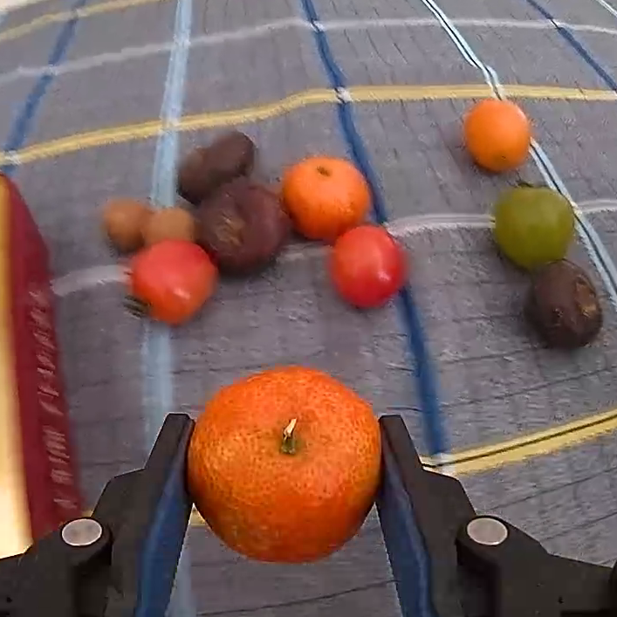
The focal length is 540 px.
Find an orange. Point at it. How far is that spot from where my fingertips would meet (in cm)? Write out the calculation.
Where the fingertips would meet: at (284, 433), depth ≈ 13.1 cm
Orange: at (286, 446), depth ≈ 9.4 cm
Ahead = object depth - fingertip depth = 9.4 - 13.1 = -3.7 cm
Right of the fingertips ≈ 0.0 cm
Down from the fingertips ≈ -0.7 cm
Distance = sqrt(ahead^2 + right^2 + down^2) = sqrt((-3.7)^2 + 0.0^2 + (-0.7)^2) = 3.8 cm
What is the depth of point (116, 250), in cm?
24.4
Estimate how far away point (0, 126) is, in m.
0.320
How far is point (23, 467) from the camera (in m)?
0.135
